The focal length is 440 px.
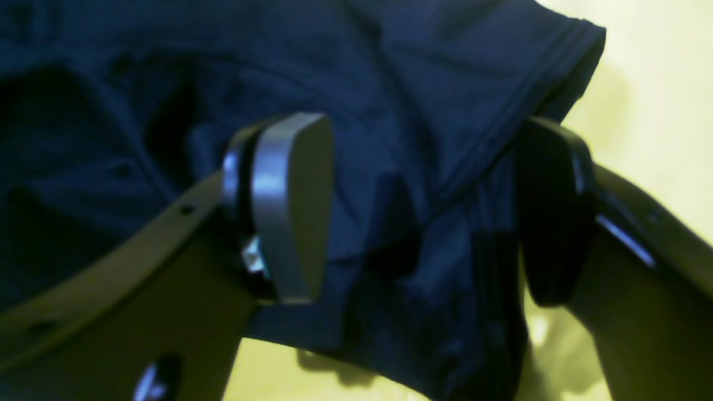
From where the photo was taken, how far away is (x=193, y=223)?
0.266 feet

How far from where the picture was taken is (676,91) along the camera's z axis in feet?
0.690

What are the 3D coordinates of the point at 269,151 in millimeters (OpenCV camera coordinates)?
(-16, -9, 86)

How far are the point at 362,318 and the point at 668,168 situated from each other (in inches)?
6.94

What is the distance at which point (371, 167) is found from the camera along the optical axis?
0.187 m

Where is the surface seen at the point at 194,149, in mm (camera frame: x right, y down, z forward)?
(-67, -22, 198)

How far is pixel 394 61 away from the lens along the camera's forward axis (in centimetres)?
19.0

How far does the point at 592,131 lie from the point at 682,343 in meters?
0.186

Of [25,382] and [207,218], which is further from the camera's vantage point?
[207,218]

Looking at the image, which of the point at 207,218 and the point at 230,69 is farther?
the point at 230,69

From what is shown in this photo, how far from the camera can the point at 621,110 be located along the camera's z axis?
0.705ft

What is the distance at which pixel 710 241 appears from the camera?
21.5cm

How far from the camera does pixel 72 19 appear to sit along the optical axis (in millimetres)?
198

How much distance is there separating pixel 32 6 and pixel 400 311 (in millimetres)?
201

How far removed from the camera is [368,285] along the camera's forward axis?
19.1cm

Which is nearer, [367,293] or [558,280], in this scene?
[558,280]

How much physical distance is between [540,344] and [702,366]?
0.182 metres

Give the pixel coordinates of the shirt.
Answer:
[513, 76]
